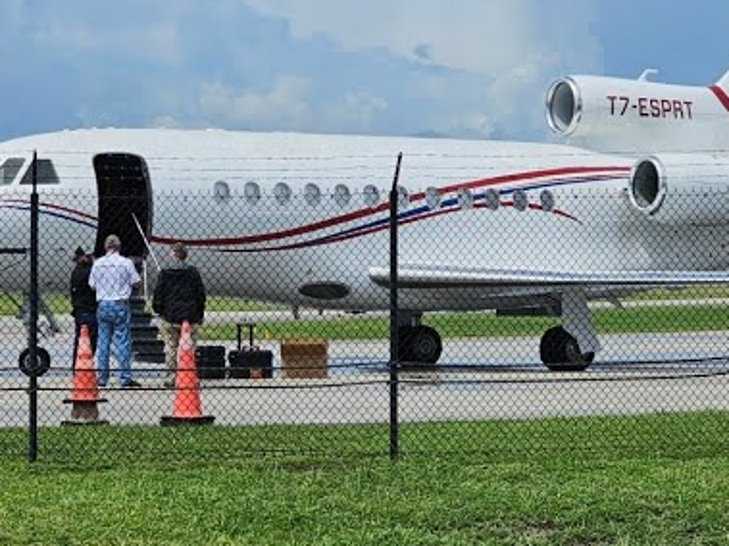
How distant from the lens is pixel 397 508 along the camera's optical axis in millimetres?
12257

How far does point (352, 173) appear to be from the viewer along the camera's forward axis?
90.6 ft

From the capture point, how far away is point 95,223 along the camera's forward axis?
1008 inches

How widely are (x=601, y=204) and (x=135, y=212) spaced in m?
7.81

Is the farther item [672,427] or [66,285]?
[66,285]

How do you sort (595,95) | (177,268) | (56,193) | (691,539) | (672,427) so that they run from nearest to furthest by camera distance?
(691,539)
(672,427)
(177,268)
(56,193)
(595,95)

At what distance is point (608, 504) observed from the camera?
40.4 ft

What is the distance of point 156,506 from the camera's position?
12.3m

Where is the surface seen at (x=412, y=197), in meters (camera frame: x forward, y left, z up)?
(28.09, -0.71, 1.12)

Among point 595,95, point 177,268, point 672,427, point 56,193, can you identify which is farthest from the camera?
point 595,95

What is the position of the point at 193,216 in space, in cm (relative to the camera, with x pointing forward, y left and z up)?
(2607, 234, 77)

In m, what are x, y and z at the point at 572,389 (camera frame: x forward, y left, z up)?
(23.81, -2.58, -1.44)

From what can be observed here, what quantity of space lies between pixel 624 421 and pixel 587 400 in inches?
135

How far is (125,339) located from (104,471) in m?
7.50

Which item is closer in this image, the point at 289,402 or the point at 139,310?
the point at 289,402

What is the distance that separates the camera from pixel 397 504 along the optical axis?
40.7 feet

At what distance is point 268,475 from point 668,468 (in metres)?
2.94

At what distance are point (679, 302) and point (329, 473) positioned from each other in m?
53.3

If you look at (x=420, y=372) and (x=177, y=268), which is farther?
(x=420, y=372)

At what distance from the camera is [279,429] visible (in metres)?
17.1

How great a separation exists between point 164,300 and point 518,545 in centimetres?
1045

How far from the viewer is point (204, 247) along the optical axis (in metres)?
26.2

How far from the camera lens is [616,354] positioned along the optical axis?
32616 millimetres
